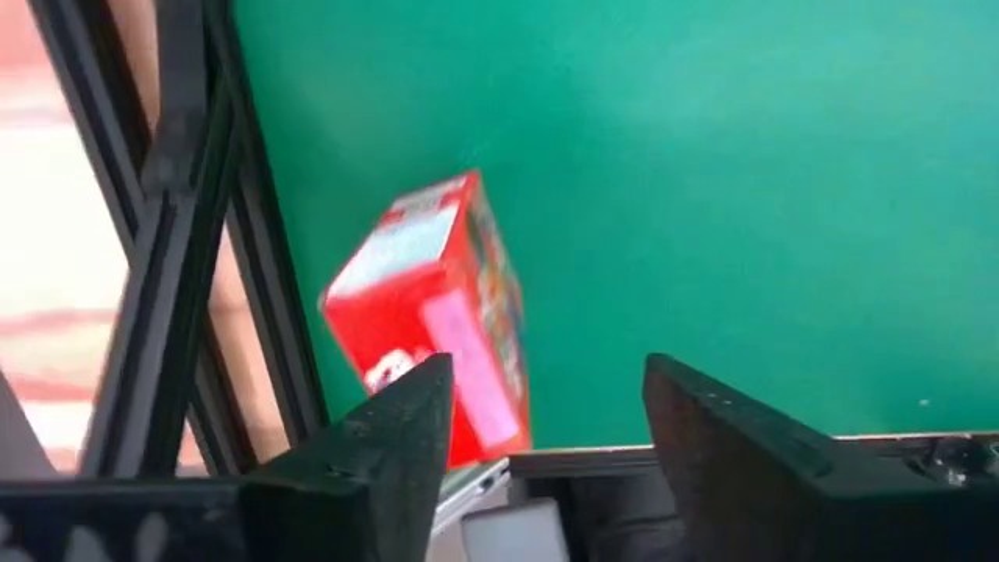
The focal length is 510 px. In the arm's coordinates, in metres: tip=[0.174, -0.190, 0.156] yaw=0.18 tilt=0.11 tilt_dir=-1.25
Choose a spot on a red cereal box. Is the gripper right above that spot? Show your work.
Red cereal box: pixel (422, 298)
Spot straight below the gripper: (519, 180)
Offset right in the picture ≈ -0.033 m
Offset up in the picture ≈ 0.000 m
Picture right, in the arm's axes = (cos(yaw), sin(yaw)) = (cos(0.18), sin(0.18)) = (0.984, 0.179)
Picture up, in the arm's axes = (-sin(yaw), cos(yaw)) = (-0.179, 0.984)
Move = offset right * picture right + offset up * picture up = -0.033 * (0.984, 0.179) + 0.000 * (-0.179, 0.984) = (-0.032, -0.006) m
Goal = tip + move = (0.174, -0.190) + (-0.032, -0.006) = (0.142, -0.196) m
Distance to move = sqrt((-0.032)^2 + (-0.006)^2) = 0.033 m
Lined up (within 0.02 m)? 0.033 >= 0.02, so no
